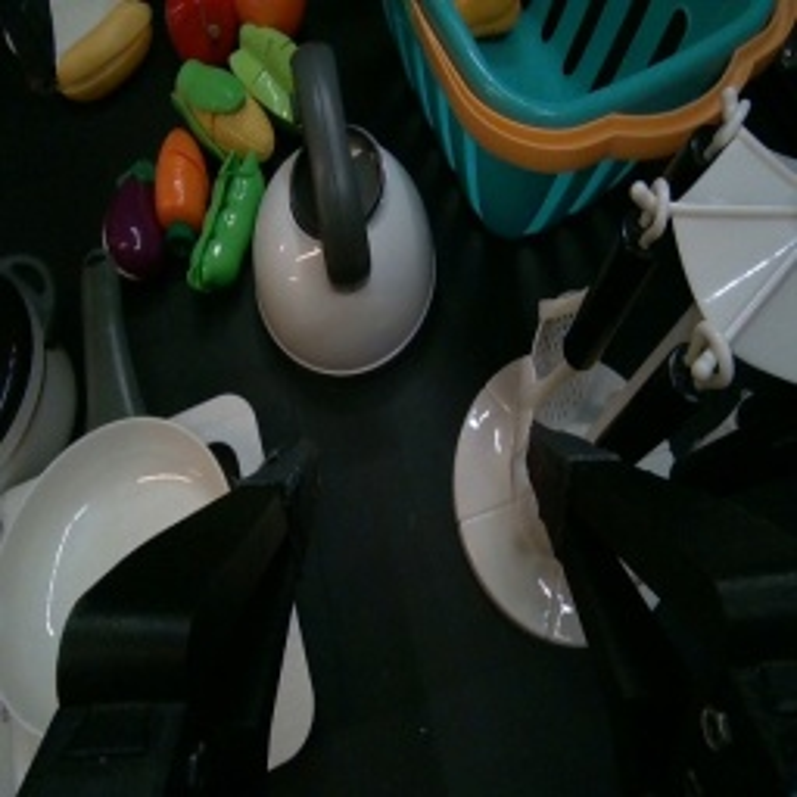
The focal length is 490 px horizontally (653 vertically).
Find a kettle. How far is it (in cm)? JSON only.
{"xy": [340, 241], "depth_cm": 24.3}
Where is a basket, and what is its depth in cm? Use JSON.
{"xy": [533, 188], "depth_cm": 28.1}
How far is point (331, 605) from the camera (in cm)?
28.1
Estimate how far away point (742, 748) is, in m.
0.068
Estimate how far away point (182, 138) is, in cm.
35.7
